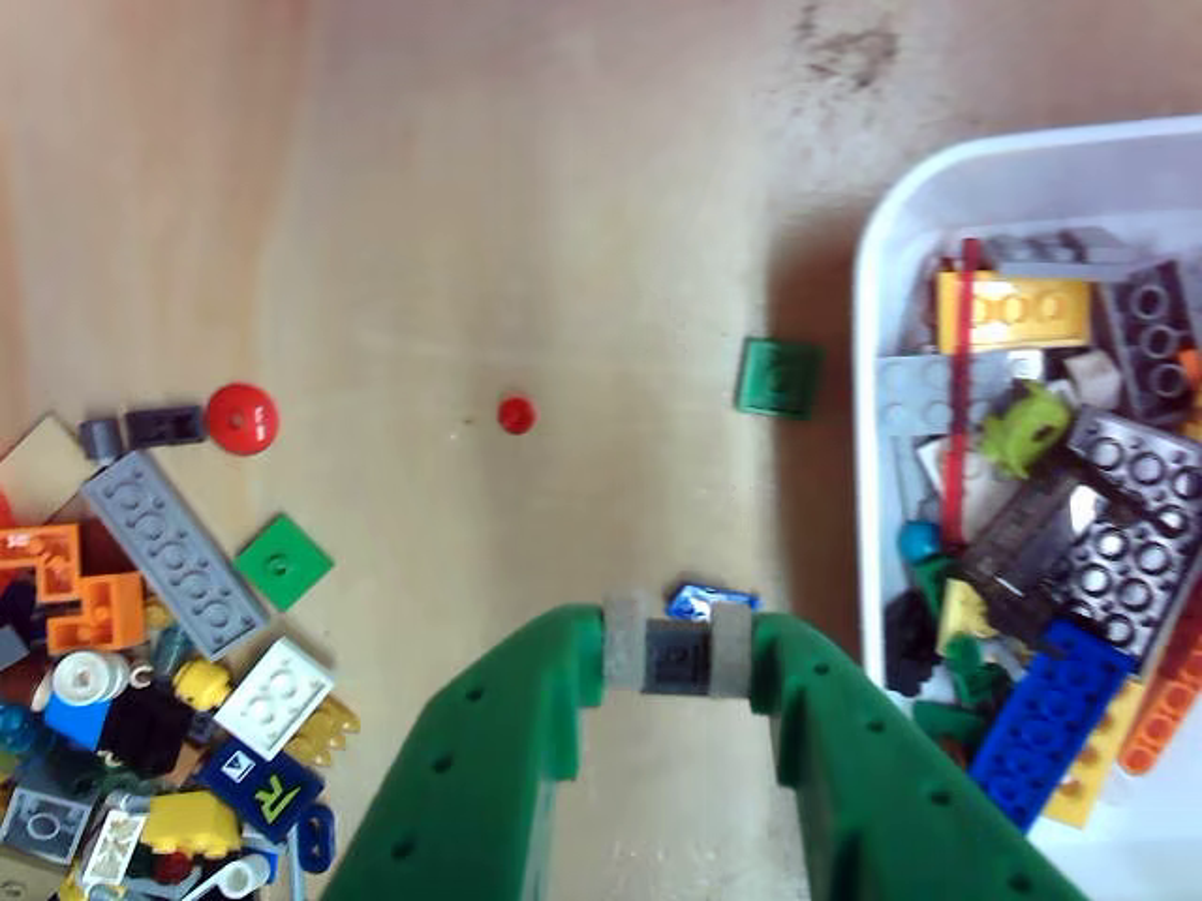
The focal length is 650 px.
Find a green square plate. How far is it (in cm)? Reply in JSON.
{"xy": [774, 378], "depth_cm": 15.2}
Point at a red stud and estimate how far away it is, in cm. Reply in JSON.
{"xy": [515, 412], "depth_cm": 16.0}
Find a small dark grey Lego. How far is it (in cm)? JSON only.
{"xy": [671, 661], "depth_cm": 10.7}
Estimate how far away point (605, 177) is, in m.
0.15
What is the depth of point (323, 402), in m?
0.16
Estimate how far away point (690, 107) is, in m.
0.14
